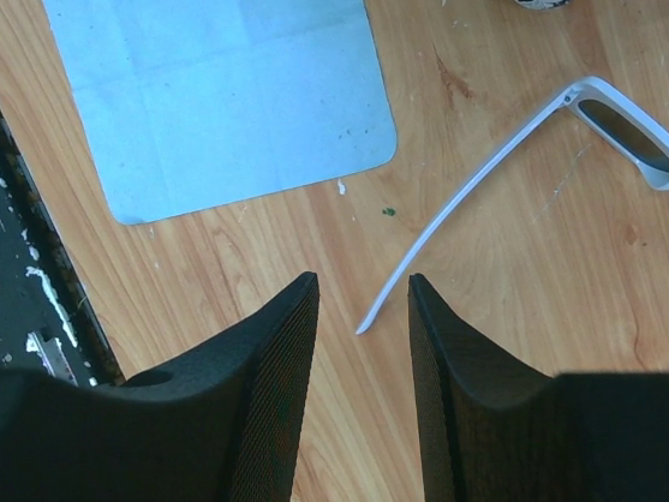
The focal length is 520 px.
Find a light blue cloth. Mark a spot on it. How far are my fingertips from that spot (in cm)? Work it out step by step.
Where the fingertips would meet: at (361, 286), depth ≈ 14.9 cm
Light blue cloth: at (211, 22), depth ≈ 23.2 cm
Forward = object depth - fingertip depth = 23.2 - 14.9 = 8.3 cm
Right of the fingertips ≈ -7.1 cm
Down from the fingertips ≈ -10.8 cm
Total distance = √(forward² + right² + down²) = √(8.3² + (-7.1)² + (-10.8)²) = 15.4 cm
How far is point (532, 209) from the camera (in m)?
0.246
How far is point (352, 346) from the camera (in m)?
0.257
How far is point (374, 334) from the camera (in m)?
0.256
